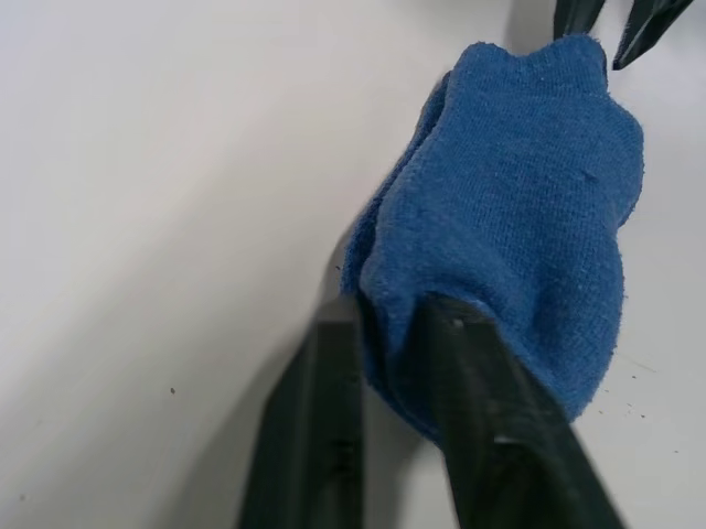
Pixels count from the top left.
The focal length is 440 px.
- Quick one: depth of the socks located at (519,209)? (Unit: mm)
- 113 millimetres.
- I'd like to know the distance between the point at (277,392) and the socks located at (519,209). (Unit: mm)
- 77 millimetres.
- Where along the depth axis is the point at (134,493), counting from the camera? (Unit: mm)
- 89 millimetres.
